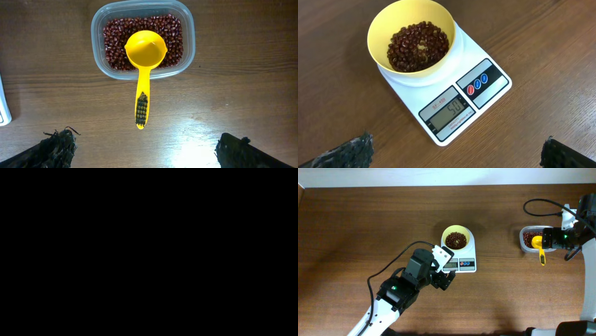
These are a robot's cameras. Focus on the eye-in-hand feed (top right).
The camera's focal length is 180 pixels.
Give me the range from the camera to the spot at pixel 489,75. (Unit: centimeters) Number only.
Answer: 28.9
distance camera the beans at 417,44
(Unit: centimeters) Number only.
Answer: 28.7
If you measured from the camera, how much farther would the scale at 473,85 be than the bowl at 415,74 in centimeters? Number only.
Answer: 4.6
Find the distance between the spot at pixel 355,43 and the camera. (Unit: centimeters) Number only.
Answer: 35.5
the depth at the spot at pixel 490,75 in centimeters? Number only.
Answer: 28.9
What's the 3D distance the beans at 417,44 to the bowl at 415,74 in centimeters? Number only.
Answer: 6.9
